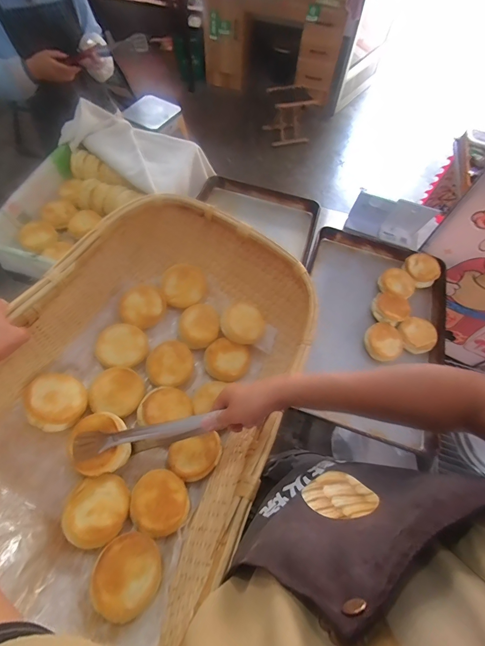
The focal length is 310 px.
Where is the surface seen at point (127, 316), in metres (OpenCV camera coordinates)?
(-0.250, -0.014, 0.676)

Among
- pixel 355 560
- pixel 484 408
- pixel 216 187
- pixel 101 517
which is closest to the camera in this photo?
pixel 355 560

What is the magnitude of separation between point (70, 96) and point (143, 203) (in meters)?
0.777

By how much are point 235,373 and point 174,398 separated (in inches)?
5.82

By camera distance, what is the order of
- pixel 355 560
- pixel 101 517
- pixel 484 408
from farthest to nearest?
pixel 101 517 → pixel 484 408 → pixel 355 560

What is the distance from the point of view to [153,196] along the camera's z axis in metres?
0.630

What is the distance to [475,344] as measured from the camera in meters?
1.255

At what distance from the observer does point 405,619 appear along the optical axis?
17.1 centimetres

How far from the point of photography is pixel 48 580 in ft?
1.468

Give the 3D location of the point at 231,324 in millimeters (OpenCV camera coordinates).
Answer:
(-23, 2, 695)

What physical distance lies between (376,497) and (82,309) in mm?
573

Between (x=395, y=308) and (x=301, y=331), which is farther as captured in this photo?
(x=395, y=308)

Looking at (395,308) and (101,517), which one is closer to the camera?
(101,517)

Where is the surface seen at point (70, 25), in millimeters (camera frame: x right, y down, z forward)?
(-565, -981, 1023)

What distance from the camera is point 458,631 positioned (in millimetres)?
158

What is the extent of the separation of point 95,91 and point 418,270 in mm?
1266

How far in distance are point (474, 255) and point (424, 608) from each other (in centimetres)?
105.9

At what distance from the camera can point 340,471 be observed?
0.376 metres

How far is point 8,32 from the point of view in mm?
954

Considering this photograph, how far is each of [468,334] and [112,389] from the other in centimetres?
130.4

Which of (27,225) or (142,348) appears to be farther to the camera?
(27,225)

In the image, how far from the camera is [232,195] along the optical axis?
1099 millimetres

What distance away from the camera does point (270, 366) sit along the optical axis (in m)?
0.727
